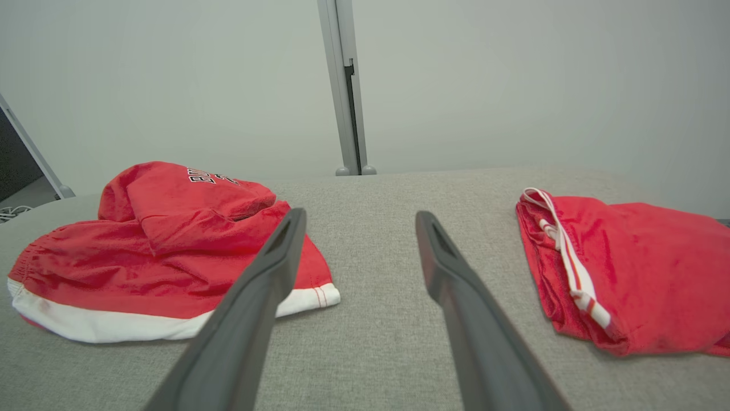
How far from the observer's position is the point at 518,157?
0.671 m

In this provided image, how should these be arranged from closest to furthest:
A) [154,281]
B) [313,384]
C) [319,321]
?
[313,384] < [319,321] < [154,281]

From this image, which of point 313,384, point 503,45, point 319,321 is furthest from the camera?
point 503,45

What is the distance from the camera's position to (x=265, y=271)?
0.255ft

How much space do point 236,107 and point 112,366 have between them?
61.5 cm

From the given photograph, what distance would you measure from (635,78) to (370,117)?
0.557 m

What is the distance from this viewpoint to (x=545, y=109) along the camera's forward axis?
0.605m

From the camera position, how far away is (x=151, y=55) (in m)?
0.641

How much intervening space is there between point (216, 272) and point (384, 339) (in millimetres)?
152

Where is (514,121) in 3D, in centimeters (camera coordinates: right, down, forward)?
(34.3, -17.8, 62.8)

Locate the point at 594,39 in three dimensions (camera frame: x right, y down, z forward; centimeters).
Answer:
(45.1, -31.3, 52.3)

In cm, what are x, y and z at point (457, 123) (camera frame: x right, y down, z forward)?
(21.9, -17.9, 64.7)

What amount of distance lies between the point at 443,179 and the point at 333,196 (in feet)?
0.524

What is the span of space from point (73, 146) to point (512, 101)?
48.36 inches

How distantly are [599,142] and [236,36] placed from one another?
0.850 metres

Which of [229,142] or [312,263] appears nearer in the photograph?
[312,263]

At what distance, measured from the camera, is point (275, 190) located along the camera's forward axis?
42.3 centimetres

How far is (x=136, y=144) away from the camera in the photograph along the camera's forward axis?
0.778 m

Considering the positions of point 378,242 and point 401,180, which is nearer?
point 378,242

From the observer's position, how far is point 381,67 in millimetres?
601

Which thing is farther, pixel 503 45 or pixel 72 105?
pixel 72 105

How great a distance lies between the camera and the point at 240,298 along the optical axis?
69 mm

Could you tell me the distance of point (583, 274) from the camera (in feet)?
0.661
